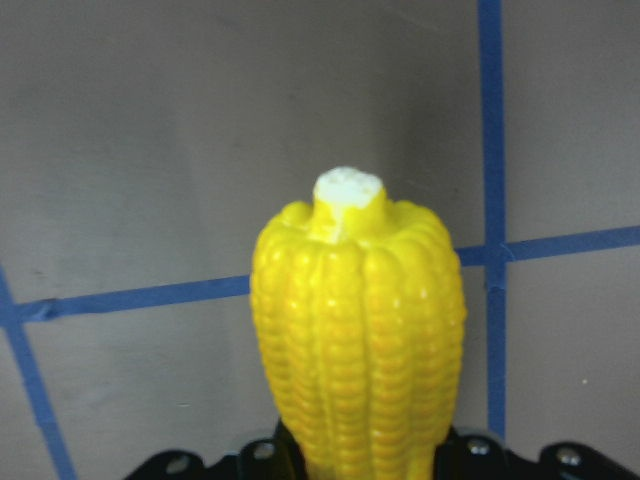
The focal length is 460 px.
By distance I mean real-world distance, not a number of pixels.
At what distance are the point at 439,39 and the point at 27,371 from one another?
9.83 inches

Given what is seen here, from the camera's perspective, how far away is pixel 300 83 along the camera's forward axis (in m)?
0.197

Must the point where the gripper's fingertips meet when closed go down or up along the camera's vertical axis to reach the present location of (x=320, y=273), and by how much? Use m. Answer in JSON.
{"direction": "up", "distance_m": 0.051}

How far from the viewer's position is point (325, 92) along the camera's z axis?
0.198 meters

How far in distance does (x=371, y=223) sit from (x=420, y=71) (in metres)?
0.118

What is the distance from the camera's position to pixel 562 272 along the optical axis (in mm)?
227

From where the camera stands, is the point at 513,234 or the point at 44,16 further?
the point at 513,234

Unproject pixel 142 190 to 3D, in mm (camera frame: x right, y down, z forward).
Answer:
(-80, -23, 207)

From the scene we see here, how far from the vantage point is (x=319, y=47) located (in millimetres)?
193

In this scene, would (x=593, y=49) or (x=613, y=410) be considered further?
(x=613, y=410)

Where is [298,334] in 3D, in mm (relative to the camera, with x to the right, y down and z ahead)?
(-5, 21, 107)

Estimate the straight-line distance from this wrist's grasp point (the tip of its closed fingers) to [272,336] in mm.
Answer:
63

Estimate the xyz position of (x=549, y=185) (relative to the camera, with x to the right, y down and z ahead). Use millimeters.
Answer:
(106, -26, 215)

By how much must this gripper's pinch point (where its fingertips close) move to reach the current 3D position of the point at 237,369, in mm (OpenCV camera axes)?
(-55, 7, 76)

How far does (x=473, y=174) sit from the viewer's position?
0.212 meters

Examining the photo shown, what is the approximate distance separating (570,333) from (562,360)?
0.050ft

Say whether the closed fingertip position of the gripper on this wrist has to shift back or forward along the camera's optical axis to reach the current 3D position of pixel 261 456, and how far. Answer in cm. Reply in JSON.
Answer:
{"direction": "back", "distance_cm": 5.0}

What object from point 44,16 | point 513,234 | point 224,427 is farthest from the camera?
point 224,427

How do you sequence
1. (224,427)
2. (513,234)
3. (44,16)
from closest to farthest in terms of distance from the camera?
(44,16), (513,234), (224,427)

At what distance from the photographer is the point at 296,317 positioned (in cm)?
10.6

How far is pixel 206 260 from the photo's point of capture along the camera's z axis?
0.218 meters

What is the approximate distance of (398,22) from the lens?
0.628ft

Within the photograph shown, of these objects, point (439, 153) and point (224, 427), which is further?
point (224, 427)

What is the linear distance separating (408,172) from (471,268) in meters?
0.057

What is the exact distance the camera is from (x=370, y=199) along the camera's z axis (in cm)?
10.5

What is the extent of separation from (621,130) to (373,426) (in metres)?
0.182

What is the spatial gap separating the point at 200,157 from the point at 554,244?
0.170 meters
